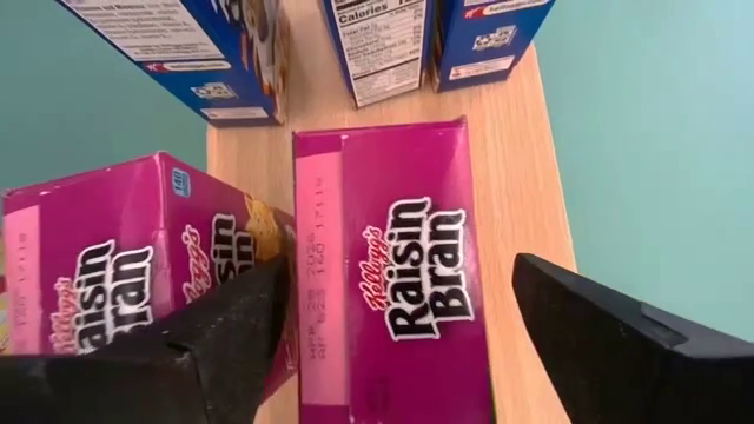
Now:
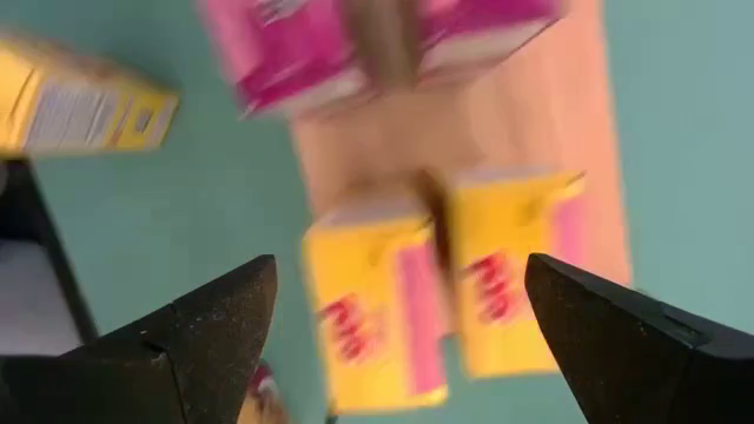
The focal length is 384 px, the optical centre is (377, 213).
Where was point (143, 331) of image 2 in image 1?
on the gripper
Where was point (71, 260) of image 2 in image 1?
out of view
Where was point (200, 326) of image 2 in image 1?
on the gripper
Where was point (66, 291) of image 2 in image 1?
out of view
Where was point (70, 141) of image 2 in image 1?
out of view
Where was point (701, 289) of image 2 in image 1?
out of view
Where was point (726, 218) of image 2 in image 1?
out of view
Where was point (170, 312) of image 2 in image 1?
on the gripper
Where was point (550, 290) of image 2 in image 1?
on the gripper
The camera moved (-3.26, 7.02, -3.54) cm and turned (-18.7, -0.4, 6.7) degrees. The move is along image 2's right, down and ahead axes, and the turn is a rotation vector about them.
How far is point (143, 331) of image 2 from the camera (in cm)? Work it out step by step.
Match in image 1: it moves with the camera, so can't triangulate
Depth by eye ≈ 6.4 cm
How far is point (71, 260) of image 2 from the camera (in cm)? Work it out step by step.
Match in image 1: out of view, so can't triangulate
Depth by eye ≈ 30.9 cm
